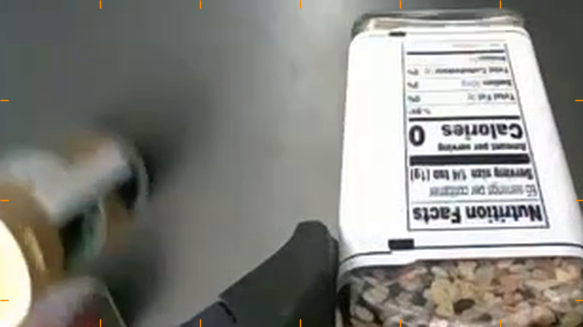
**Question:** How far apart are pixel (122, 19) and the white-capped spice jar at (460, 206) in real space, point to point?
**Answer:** Around 28.3 cm

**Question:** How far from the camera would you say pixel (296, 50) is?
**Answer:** Around 33.1 cm

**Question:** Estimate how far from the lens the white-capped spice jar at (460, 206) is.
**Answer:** Around 10.1 cm

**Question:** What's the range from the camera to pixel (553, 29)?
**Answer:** Around 29.8 cm

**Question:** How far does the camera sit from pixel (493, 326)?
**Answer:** Around 8.8 cm

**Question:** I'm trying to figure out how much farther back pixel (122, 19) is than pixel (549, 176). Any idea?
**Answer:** Around 24.2 cm

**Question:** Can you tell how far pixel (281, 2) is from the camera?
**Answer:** Around 32.5 cm

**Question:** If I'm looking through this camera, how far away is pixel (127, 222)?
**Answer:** Around 36.0 cm

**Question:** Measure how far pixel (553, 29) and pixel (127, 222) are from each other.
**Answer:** Around 25.2 cm

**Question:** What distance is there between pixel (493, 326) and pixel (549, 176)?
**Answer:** Around 3.1 cm

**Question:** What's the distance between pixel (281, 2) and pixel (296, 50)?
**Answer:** Around 2.6 cm

